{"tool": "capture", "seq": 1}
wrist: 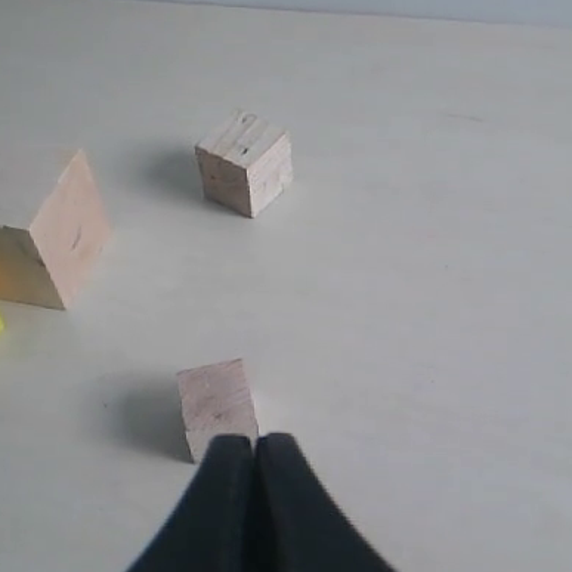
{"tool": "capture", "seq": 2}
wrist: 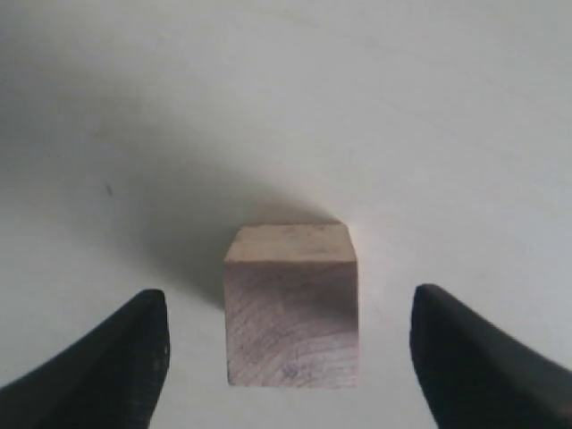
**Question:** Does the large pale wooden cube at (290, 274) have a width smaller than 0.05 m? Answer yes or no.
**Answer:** yes

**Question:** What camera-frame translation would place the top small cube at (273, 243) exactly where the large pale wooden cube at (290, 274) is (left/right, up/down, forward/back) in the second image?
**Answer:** right 0.005 m; down 0.007 m; back 0.016 m

